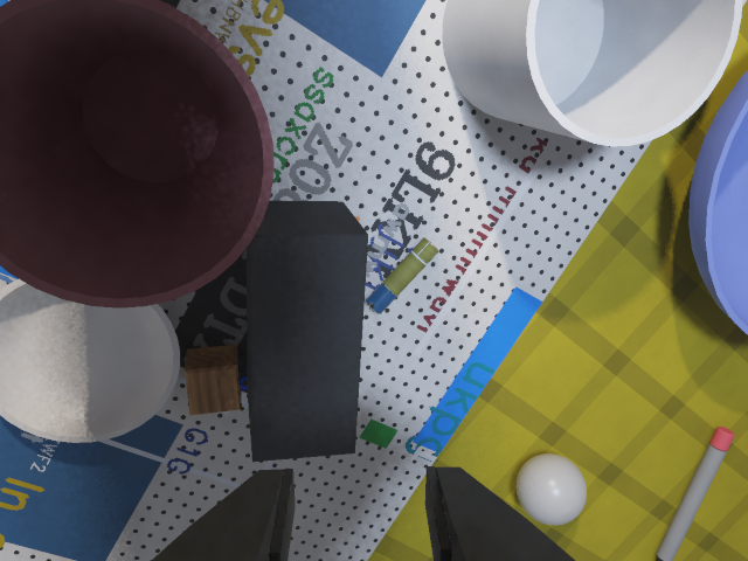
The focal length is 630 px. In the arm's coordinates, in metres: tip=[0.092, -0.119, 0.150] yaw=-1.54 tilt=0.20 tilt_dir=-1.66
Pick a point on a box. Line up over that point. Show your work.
Box: at (305, 330)
Where the gripper would land: (307, 318)
Gap right in the picture ≈ -0.001 m
Gap up in the picture ≈ -0.005 m
Picture right, in the arm's axes = (cos(yaw), sin(yaw)) = (cos(-1.54), sin(-1.54)) = (0.031, -1.000)
Picture up, in the arm's axes = (-sin(yaw), cos(yaw)) = (1.000, 0.031)
Move = gap right · picture right + gap up · picture up = -0.001 · (0.031, -1.000) + (-0.005) · (1.000, 0.031) = (-0.005, 0.001) m
Target = tip + move = (0.092, -0.119) + (-0.005, 0.001) = (0.087, -0.118) m
Distance to move = √((-0.005)² + 0.001²) = 0.005 m
Lined up before the move (within 0.02 m)? 0.005 < 0.02, so yes
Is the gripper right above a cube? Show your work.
Cube: at (213, 380)
Where the gripper would land: (307, 318)
Gap right in the picture ≈ -0.041 m
Gap up in the picture ≈ -0.043 m
Picture right, in the arm's axes = (cos(yaw), sin(yaw)) = (cos(-1.54), sin(-1.54)) = (0.031, -1.000)
Picture up, in the arm's axes = (-sin(yaw), cos(yaw)) = (1.000, 0.031)
Move = gap right · picture right + gap up · picture up = -0.041 · (0.031, -1.000) + (-0.043) · (1.000, 0.031) = (-0.044, 0.040) m
Target = tip + move = (0.092, -0.119) + (-0.044, 0.040) = (0.048, -0.079) m
Distance to move = √((-0.044)² + 0.040²) = 0.059 m
Lined up (within 0.02 m)? 0.059 ≥ 0.02, so no
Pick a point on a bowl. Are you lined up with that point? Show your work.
Bowl: at (82, 365)
Where the gripper would land: (307, 318)
Gap right in the picture ≈ -0.100 m
Gap up in the picture ≈ -0.038 m
Picture right, in the arm's axes = (cos(yaw), sin(yaw)) = (cos(-1.54), sin(-1.54)) = (0.031, -1.000)
Picture up, in the arm's axes = (-sin(yaw), cos(yaw)) = (1.000, 0.031)
Move = gap right · picture right + gap up · picture up = -0.100 · (0.031, -1.000) + (-0.038) · (1.000, 0.031) = (-0.041, 0.099) m
Target = tip + move = (0.092, -0.119) + (-0.041, 0.099) = (0.051, -0.020) m
Distance to move = √((-0.041)² + 0.099²) = 0.107 m
Lined up (within 0.02 m)? 0.107 ≥ 0.02, so no
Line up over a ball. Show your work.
Ball: at (551, 489)
Where the gripper would land: (307, 318)
Gap right in the picture ≈ 0.135 m
Gap up in the picture ≈ -0.127 m
Picture right, in the arm's axes = (cos(yaw), sin(yaw)) = (cos(-1.54), sin(-1.54)) = (0.031, -1.000)
Picture up, in the arm's axes = (-sin(yaw), cos(yaw)) = (1.000, 0.031)
Move = gap right · picture right + gap up · picture up = 0.135 · (0.031, -1.000) + (-0.127) · (1.000, 0.031) = (-0.123, -0.139) m
Target = tip + move = (0.092, -0.119) + (-0.123, -0.139) = (-0.031, -0.258) m
Distance to move = √((-0.123)² + (-0.139)²) = 0.186 m
Lined up before the move (within 0.02 m)? 0.186 ≥ 0.02, so no
